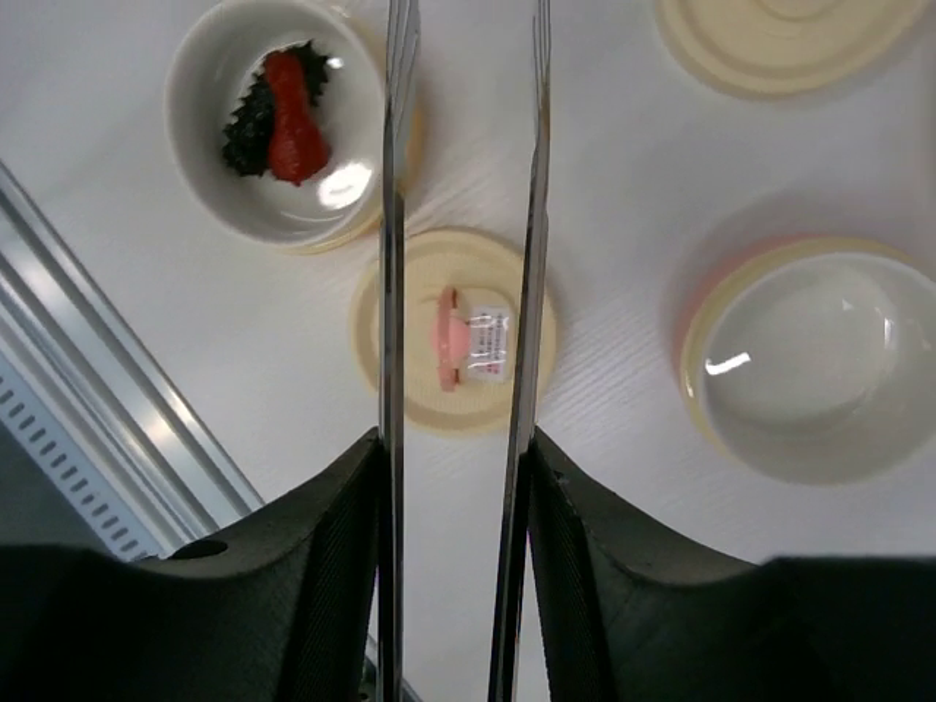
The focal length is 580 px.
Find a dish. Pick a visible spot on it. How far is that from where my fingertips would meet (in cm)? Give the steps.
Where the fingertips would meet: pixel (453, 433), depth: about 14.9 cm
Dish: pixel (805, 351), depth: about 28.9 cm
Ahead = object depth - fingertip depth = 28.9 - 14.9 = 14.0 cm
Right of the fingertips: about 17.5 cm
Down from the fingertips: about -2.2 cm
Straight-line distance = sqrt(ahead^2 + right^2 + down^2) = sqrt(14.0^2 + 17.5^2 + (-2.2)^2) = 22.5 cm
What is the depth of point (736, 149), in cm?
27.6
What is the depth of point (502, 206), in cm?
30.1
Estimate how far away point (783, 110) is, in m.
0.268
